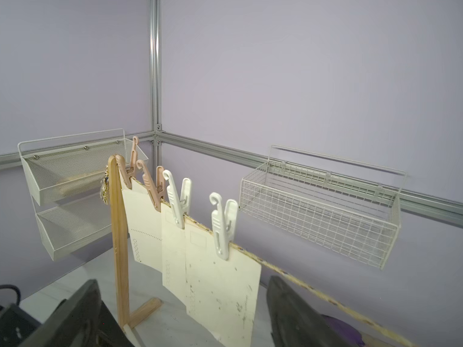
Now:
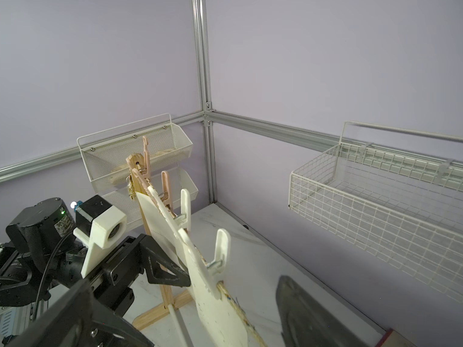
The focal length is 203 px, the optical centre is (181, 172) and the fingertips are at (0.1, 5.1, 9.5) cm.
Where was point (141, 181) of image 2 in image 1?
[124, 180]
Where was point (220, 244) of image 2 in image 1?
[227, 210]
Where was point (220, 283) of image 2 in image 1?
[230, 242]
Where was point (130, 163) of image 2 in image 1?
[110, 164]
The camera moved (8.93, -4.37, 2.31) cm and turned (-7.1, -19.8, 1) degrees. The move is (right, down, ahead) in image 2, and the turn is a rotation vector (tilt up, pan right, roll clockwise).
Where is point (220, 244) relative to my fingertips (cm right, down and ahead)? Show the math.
Match in image 1: (227, 210)
Lens distortion: small
Corrected for the turn = (227, 210) rotated by (7.1, 19.8, -1) degrees = (310, 186)
Parallax in x = 310 - 220 = 90 px
Pixels from centre = 310 - 181 = 129 px
Depth = (focal length * move right - pixels from centre * move ahead) / parallax = (203 * 8.93 - 129 * 2.31) / 90 = (1812.79 - 297.99) / 90 = 1514.8 / 90 = 16.8 cm
Right of the camera ~ 3.3 cm
Down from the camera ~ 5.5 cm
From the fingertips = (right, down, depth) - fingertips = (3.3, 5.5, 16.8) - (0.1, 5.1, 9.5) = (3.2, 0.4, 7.3) cm
Between the fingers? no
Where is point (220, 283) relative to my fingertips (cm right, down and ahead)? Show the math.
Match in image 1: (230, 242)
Lens distortion: small
Corrected for the turn = (230, 242) rotated by (7.1, 19.8, -1) degrees = (312, 222)
Parallax in x = 312 - 220 = 92 px
Pixels from centre = 312 - 181 = 131 px
Depth = (focal length * move right - pixels from centre * move ahead) / parallax = (203 * 8.93 - 131 * 2.31) / 92 = (1812.79 - 302.61) / 92 = 1510.18 / 92 = 16.4 cm
Right of the camera ~ 3.1 cm
Down from the camera ~ 8.3 cm
From the fingertips = (right, down, depth) - fingertips = (3.1, 8.3, 16.4) - (0.1, 5.1, 9.5) = (3.0, 3.2, 6.9) cm
Between the fingers? no
